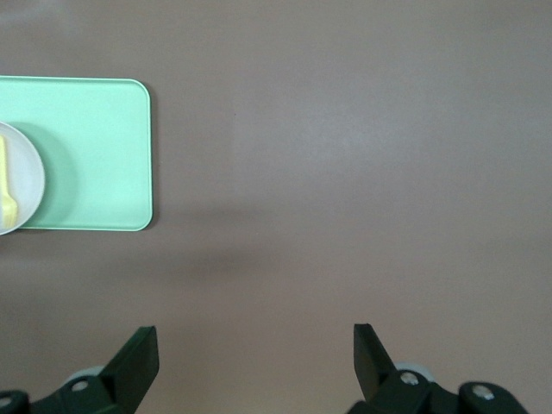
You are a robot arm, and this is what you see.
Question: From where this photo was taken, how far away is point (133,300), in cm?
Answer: 62.5

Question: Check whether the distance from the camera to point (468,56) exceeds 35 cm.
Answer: Yep

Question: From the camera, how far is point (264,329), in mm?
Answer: 631

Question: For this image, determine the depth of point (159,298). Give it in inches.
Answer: 24.6

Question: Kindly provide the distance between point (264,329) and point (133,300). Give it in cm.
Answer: 25.3

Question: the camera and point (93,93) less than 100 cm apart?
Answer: Yep

